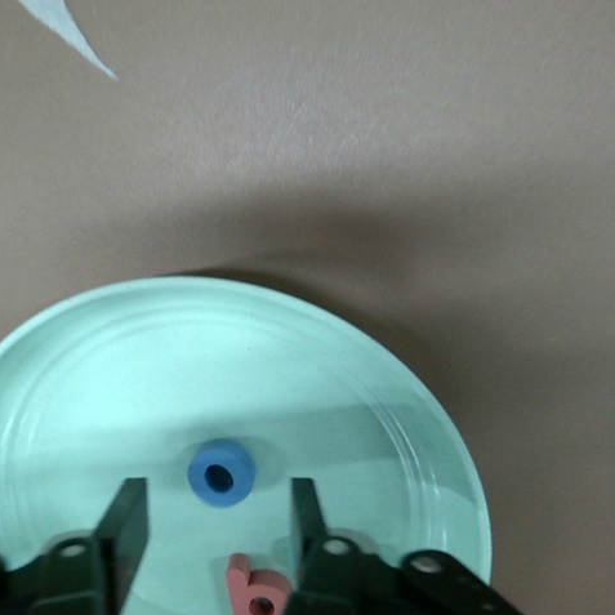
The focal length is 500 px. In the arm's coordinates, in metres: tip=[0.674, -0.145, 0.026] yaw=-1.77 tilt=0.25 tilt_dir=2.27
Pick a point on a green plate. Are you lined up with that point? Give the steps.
Green plate: at (65, 361)
Going straight down, the gripper lands at: (228, 470)
Offset right in the picture ≈ -0.058 m
Offset up in the picture ≈ 0.041 m
Picture right, in the arm's axes = (cos(yaw), sin(yaw)) = (cos(-1.77), sin(-1.77)) = (-0.198, -0.980)
Picture up, in the arm's axes = (-sin(yaw), cos(yaw)) = (0.980, -0.198)
Move = offset right × picture right + offset up × picture up = -0.058 × (-0.198, -0.980) + 0.041 × (0.980, -0.198) = (0.052, 0.049) m
New position = tip + move = (0.674, -0.145) + (0.052, 0.049) = (0.726, -0.096) m
Distance to move = √(0.052² + 0.049²) = 0.071 m
Lined up (within 0.02 m)? 0.071 ≥ 0.02, so no
